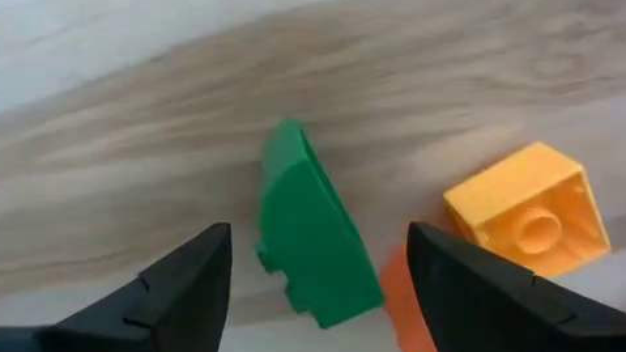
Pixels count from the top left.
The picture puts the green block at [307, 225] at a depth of 101 millimeters.
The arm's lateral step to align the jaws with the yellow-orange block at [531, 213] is 60 millimeters to the right.
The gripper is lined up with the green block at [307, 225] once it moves 3 millimeters to the left and 9 millimeters up.
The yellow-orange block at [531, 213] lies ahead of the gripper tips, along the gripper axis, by 10 millimeters.
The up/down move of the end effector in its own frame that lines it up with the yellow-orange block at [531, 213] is 4 millimeters up.
